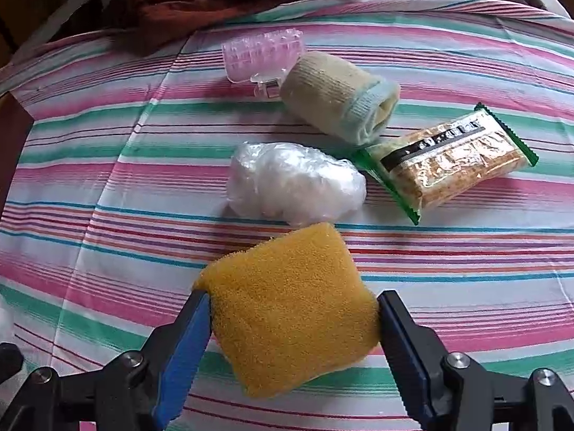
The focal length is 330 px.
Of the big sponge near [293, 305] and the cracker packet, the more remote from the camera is the cracker packet.
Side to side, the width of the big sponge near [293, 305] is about 5.8 cm.
